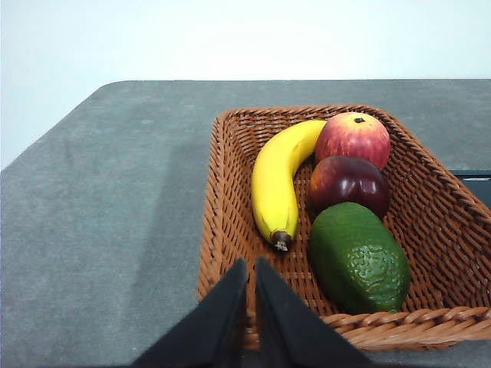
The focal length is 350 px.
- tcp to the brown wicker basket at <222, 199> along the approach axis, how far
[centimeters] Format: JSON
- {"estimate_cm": 13.0}
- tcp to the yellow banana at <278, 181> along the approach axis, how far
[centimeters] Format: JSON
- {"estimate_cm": 16.8}
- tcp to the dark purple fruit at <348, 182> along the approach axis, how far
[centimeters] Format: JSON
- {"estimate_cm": 14.7}
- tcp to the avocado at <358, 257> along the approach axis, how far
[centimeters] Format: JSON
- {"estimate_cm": 7.9}
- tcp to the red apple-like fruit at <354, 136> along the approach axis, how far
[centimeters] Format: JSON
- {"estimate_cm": 20.3}
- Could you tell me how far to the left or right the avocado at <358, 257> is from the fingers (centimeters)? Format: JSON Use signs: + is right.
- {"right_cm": 6.5}
